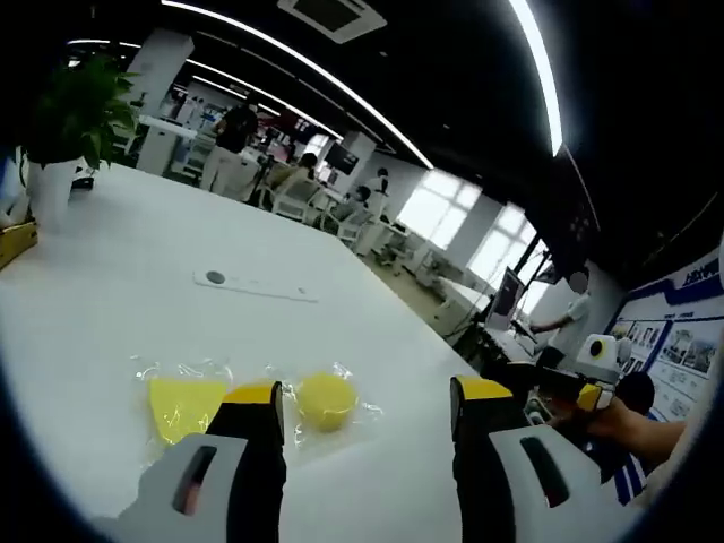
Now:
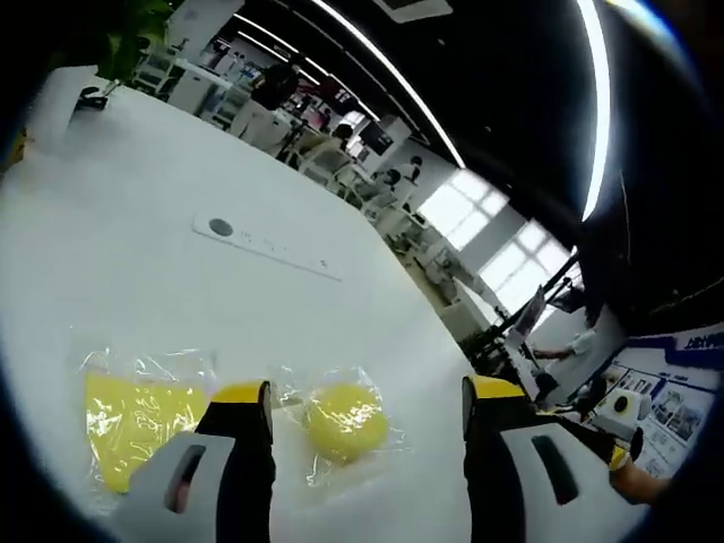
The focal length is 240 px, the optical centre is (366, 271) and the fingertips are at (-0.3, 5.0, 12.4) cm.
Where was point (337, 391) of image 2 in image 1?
[317, 378]
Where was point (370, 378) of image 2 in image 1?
[345, 368]
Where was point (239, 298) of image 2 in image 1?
[238, 325]
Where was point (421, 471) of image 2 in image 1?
[401, 440]
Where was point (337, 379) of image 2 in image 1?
[318, 370]
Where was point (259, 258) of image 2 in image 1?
[249, 296]
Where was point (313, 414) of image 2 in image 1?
[300, 395]
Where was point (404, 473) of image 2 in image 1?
[383, 441]
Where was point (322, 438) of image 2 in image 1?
[307, 413]
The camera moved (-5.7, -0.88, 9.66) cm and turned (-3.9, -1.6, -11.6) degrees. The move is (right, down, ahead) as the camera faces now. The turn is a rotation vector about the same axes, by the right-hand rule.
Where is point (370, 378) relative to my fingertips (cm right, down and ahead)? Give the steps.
Same point in image 1: (345, 368)
Lens distortion: small
Corrected for the turn = (345, 368) rotated by (3.9, 1.6, 11.6) degrees = (335, 344)
Shift in x = 335 - 370 = -35 px
Pixels from centre = 335 - 366 = -31 px
Depth = (focal length * move right - pixels from centre * move ahead) / shift = (240 * (-5.7) - (-31) * 9.66) / (-35) = (-1368 - (-299.46)) / (-35) = -1068.54 / (-35) = 30.5 cm
Right of the camera ≈ 0.5 cm
Down from the camera ≈ 14.6 cm
From the fingertips = (right, down, depth) - fingertips = (0.5, 14.6, 30.5) - (-0.3, 5.0, 12.4) = (0.8, 9.6, 18.1) cm
Between the fingers? no
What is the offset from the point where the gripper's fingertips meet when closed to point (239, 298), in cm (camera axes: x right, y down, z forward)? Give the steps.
Same point in image 1: (238, 325)
Lens distortion: too large to triangulate
Depth by eye ≈ 24.8 cm
Right of the camera ≈ -14.7 cm
Down from the camera ≈ 3.1 cm
From the fingertips = (right, down, depth) - fingertips = (-14.7, 3.1, 24.8) - (-0.3, 5.0, 12.4) = (-14.4, -1.9, 12.4) cm
Between the fingers? no
